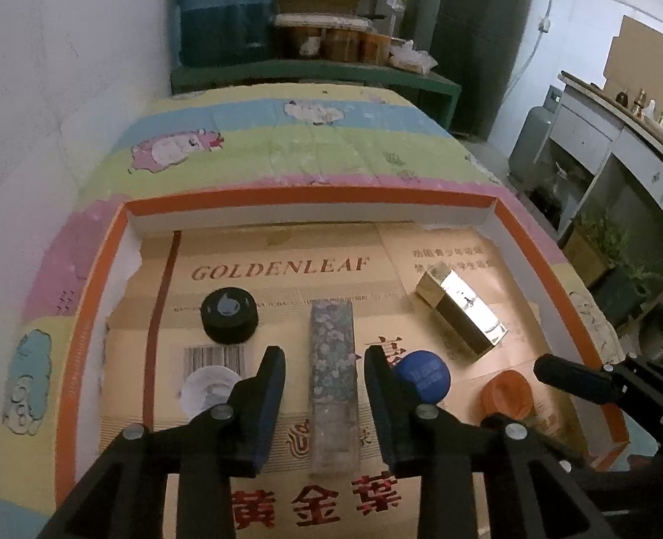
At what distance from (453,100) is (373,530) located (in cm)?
98.4

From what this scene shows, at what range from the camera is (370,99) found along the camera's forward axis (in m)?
0.480

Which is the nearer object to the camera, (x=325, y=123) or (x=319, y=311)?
(x=319, y=311)

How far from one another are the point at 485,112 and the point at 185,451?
2390mm

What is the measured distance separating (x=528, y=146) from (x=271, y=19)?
4.535 ft

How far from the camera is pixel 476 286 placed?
198mm

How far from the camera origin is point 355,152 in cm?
31.4

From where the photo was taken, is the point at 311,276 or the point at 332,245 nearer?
the point at 311,276

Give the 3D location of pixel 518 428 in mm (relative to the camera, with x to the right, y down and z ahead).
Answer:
(55, 45, 66)

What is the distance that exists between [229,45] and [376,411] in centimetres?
81.0

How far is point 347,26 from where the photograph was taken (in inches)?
24.32

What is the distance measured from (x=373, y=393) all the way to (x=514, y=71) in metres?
2.380

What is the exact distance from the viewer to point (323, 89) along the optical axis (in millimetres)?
493

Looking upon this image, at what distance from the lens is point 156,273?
0.562 ft

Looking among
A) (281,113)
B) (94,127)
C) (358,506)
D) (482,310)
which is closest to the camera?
(358,506)

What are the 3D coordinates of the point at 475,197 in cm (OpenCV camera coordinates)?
(12.1, -6.1, 22.8)

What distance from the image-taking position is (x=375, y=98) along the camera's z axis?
0.488 m

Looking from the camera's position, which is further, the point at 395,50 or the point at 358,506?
the point at 395,50

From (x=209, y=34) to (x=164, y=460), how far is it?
0.835 metres

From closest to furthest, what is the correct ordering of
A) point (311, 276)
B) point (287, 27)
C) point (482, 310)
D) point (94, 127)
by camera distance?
point (482, 310) → point (311, 276) → point (94, 127) → point (287, 27)

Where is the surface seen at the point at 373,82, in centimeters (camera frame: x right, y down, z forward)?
(11.6, -50.9, 70.3)

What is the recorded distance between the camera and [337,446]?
10.5 centimetres

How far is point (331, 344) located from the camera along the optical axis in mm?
132
